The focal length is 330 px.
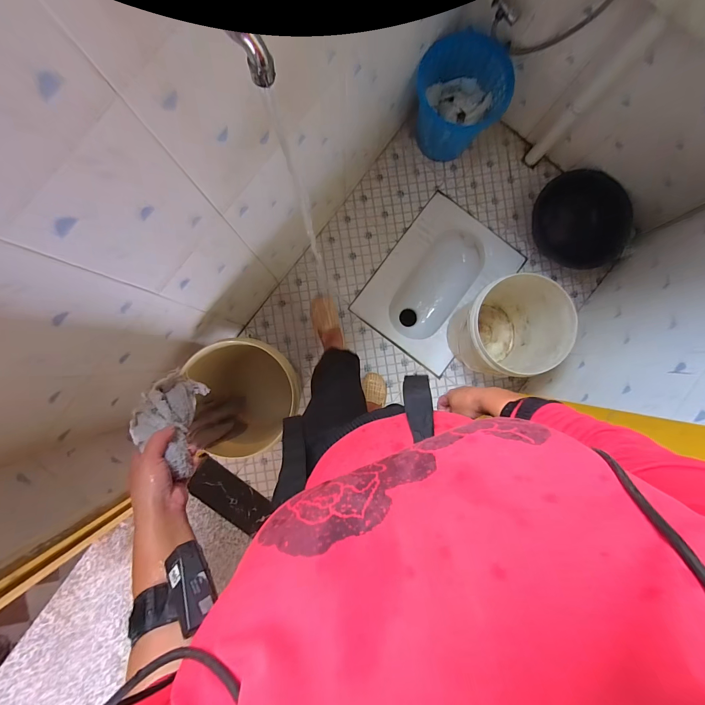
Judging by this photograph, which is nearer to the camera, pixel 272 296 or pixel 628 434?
pixel 628 434

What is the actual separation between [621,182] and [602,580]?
1.360m

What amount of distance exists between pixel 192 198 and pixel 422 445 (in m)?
0.555

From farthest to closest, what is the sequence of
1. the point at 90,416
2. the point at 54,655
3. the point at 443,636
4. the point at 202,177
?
the point at 54,655, the point at 90,416, the point at 202,177, the point at 443,636

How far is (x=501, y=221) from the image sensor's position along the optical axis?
118.8 cm

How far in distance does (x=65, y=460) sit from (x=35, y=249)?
49.0 centimetres

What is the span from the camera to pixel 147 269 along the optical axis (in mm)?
566

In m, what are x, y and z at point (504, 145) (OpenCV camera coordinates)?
(0.535, -0.732, 1.161)

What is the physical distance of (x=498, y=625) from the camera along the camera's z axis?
5.15 inches

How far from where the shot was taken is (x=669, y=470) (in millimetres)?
237

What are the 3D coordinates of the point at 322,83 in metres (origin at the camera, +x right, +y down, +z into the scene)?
(-0.059, -0.519, 0.636)

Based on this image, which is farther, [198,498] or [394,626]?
[198,498]

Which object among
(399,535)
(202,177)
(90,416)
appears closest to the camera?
(399,535)

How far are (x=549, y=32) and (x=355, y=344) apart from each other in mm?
999

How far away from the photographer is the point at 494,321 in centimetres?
119.3

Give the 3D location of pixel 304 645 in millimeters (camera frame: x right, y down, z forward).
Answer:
(-22, 132, 148)

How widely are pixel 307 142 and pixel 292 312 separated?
0.568 m

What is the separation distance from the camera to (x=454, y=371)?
1190 millimetres

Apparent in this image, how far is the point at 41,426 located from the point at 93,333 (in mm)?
206

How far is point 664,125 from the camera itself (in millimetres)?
872

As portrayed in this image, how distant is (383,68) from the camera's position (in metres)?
0.779

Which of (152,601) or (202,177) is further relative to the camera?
(202,177)

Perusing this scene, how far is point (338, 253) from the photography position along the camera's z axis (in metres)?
1.184
